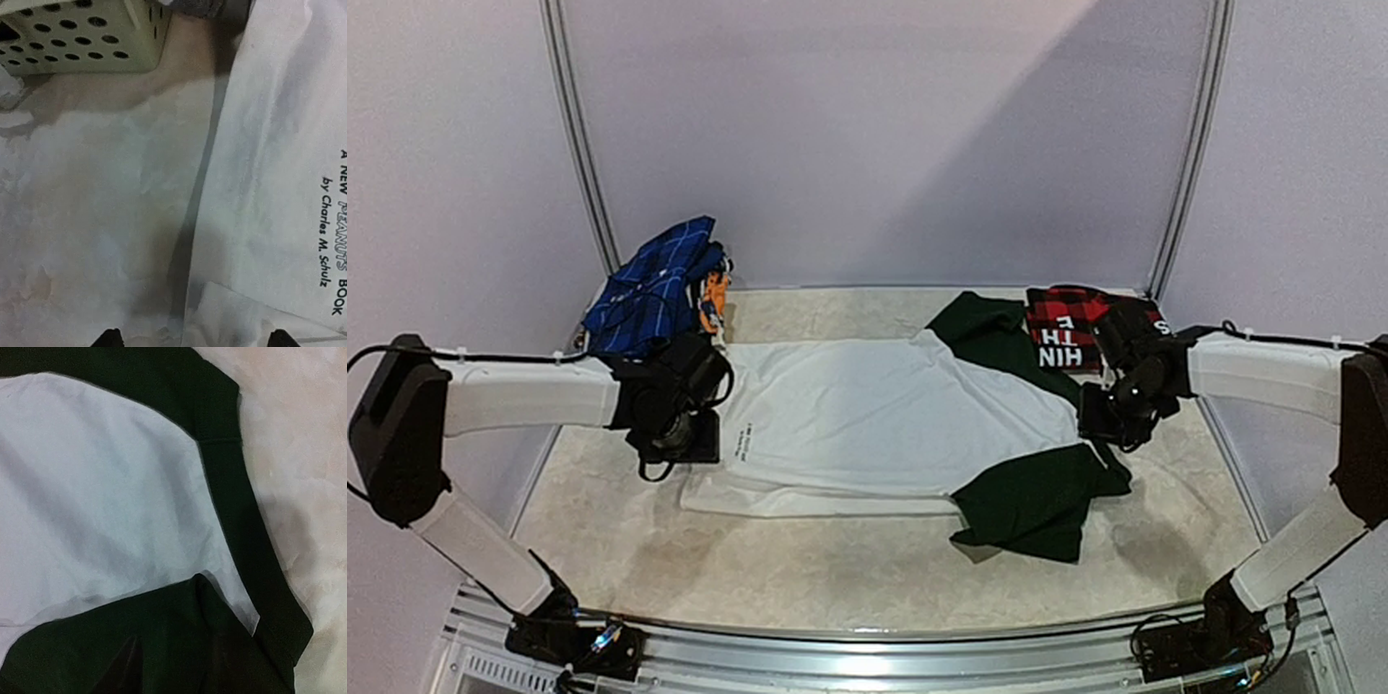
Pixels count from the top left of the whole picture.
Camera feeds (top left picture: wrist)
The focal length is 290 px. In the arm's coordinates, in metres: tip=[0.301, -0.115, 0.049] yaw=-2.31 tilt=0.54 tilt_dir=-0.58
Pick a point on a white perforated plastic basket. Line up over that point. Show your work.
White perforated plastic basket: at (70, 33)
Spot straight below the gripper: (203, 310)
Gap right in the image ≈ -0.058 m
Gap up in the image ≈ 0.129 m
Image right, in the arm's axes = (cos(yaw), sin(yaw)) = (cos(-2.31), sin(-2.31)) = (-0.674, -0.739)
Image up, in the arm's axes = (-sin(yaw), cos(yaw)) = (0.739, -0.674)
Move = gap right * image right + gap up * image up = -0.058 * (-0.674, -0.739) + 0.129 * (0.739, -0.674) = (0.134, -0.044) m
Target = tip + move = (0.301, -0.115) + (0.134, -0.044) = (0.435, -0.159) m
Length of the move = sqrt(0.134^2 + (-0.044)^2) = 0.141 m
Lined up to begin with (within 0.02 m)? 0.141 >= 0.02, so no
